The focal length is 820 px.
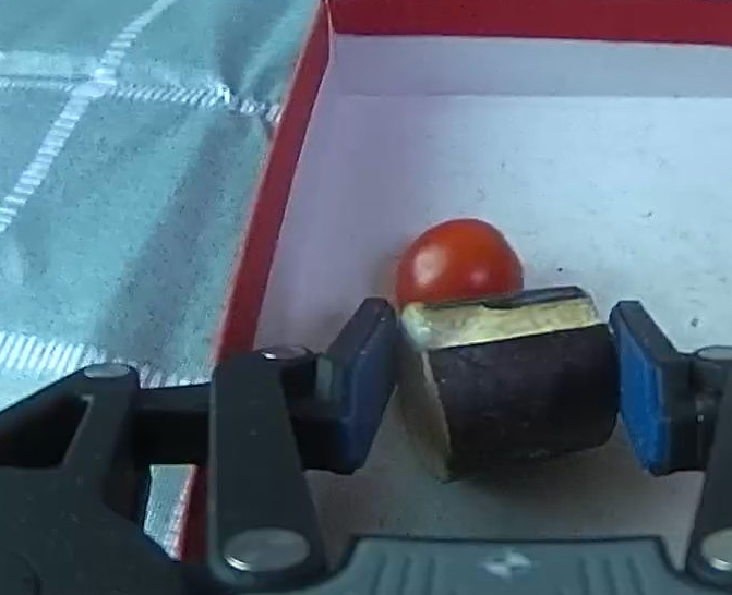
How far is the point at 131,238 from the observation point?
0.219m

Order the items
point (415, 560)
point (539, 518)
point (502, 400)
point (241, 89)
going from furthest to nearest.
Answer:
1. point (241, 89)
2. point (539, 518)
3. point (502, 400)
4. point (415, 560)

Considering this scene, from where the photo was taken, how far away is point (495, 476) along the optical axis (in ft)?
0.546

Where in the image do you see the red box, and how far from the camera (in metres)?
(268, 216), 0.185 metres

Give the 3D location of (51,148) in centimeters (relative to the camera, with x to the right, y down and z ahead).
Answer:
(-10.2, -4.3, 24.7)

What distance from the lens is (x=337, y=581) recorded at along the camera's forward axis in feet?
0.215

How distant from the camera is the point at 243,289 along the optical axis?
0.167 m

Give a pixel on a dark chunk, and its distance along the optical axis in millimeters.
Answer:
(519,401), 133 millimeters

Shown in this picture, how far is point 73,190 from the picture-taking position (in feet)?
0.768

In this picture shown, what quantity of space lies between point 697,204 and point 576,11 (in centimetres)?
7.0

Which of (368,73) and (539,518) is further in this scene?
(368,73)

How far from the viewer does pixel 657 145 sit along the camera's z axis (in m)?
0.227

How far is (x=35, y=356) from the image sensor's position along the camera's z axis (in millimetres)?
194

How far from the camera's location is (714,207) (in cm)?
20.8

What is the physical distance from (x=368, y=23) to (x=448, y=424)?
0.485 ft

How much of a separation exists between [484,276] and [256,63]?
13.5 cm

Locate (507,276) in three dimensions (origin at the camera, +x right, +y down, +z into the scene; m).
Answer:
(0.031, -0.005, 0.179)

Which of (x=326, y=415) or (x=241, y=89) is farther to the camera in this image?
(x=241, y=89)

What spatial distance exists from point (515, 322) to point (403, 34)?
0.435 ft
